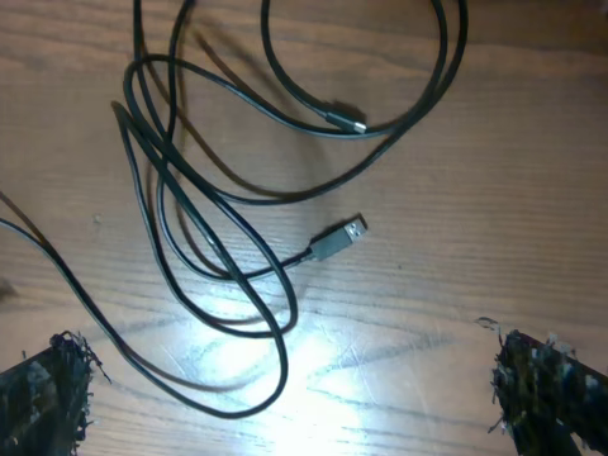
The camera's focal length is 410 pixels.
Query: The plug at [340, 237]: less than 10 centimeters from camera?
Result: no
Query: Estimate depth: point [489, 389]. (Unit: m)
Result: 0.302 meters
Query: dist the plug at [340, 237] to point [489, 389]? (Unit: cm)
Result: 15.6 centimeters
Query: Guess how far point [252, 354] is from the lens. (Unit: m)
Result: 0.310 meters
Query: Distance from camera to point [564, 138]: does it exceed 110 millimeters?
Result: yes
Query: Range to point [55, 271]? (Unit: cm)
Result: 31.1 centimeters
